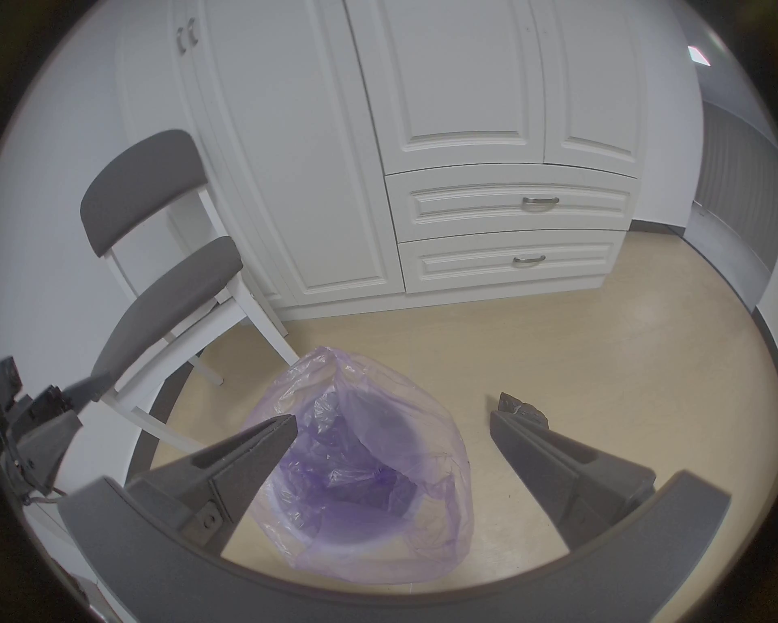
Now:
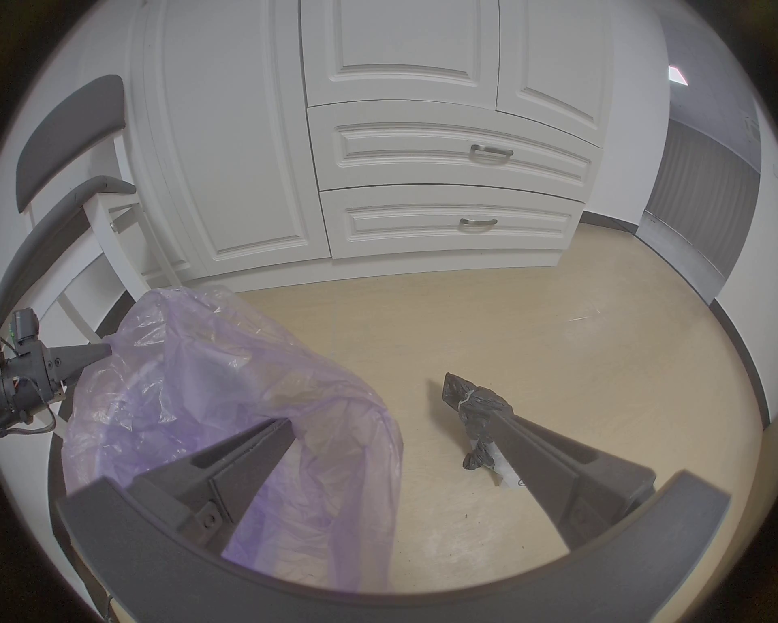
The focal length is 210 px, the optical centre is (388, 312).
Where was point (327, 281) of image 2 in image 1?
[400, 309]
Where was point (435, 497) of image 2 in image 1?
[488, 481]
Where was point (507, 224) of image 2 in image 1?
[554, 258]
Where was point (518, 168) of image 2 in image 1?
[564, 211]
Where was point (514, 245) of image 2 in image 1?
[561, 274]
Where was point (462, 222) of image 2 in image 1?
[515, 260]
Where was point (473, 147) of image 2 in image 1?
[524, 200]
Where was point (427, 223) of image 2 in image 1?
[485, 263]
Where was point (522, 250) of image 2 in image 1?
[568, 277]
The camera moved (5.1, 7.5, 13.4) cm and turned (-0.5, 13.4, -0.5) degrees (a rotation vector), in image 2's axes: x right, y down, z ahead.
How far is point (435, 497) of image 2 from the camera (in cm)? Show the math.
In image 1: (488, 481)
Lens distortion: too large to triangulate
Estimated depth: about 24.4 cm
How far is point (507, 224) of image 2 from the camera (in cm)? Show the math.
In image 1: (554, 258)
Lens distortion: too large to triangulate
Estimated depth: about 51.7 cm
